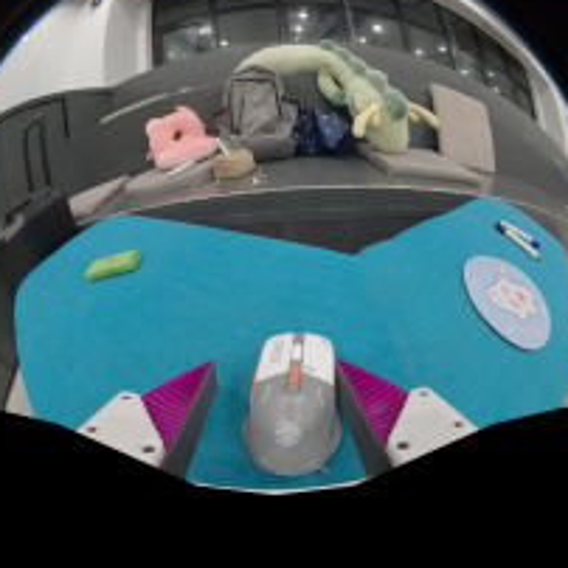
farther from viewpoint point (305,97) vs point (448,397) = point (305,97)
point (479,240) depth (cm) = 35.6
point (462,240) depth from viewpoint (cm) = 35.8
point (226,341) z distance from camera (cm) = 23.8
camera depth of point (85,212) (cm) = 67.2
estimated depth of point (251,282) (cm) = 31.1
